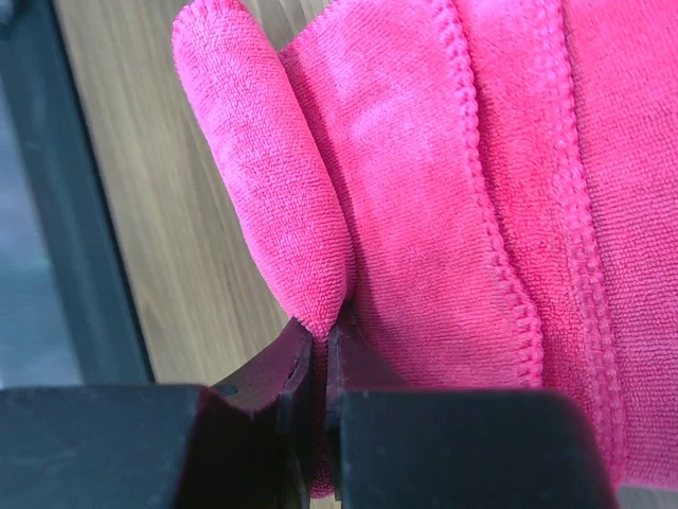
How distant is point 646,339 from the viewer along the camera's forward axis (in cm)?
9.8

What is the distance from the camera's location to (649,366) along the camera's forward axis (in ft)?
0.323

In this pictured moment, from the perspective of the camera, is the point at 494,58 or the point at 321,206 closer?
the point at 494,58

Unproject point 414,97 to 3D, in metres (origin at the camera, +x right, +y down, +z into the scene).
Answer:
(0.021, -0.047, 0.121)

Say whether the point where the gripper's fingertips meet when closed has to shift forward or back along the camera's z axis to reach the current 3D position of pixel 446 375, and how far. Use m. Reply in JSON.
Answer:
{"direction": "back", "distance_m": 0.022}

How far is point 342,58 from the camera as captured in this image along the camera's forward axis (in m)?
0.135

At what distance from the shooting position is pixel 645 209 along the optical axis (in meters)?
0.094

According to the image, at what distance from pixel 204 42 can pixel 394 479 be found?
0.462 feet

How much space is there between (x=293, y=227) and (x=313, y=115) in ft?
0.148

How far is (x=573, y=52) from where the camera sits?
9.7 cm

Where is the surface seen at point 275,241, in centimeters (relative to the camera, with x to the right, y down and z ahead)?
(-2.0, -0.5, 12.9)

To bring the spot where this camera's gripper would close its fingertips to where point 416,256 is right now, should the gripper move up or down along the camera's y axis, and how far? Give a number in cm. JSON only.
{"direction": "up", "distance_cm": 2.0}

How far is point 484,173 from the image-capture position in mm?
114

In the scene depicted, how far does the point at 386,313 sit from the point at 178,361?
172 millimetres

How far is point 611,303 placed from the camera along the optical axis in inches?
3.96

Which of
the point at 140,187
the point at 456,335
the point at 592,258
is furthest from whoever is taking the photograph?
the point at 140,187

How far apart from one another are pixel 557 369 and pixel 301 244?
0.079 meters

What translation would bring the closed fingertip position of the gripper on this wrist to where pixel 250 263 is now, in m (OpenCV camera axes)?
(-0.037, -0.016, 0.046)

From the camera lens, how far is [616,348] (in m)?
0.102

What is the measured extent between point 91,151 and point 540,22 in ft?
0.931

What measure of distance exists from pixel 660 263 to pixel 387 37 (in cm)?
9.4

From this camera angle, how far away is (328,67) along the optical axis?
139 millimetres

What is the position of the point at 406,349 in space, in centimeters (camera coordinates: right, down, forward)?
(2.1, 3.0, 13.5)

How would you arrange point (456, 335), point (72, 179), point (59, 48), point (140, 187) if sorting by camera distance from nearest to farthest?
1. point (456, 335)
2. point (140, 187)
3. point (59, 48)
4. point (72, 179)

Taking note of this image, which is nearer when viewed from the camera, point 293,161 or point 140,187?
point 293,161

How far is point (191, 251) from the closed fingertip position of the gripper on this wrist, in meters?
0.110

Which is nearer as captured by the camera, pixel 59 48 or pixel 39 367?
pixel 59 48
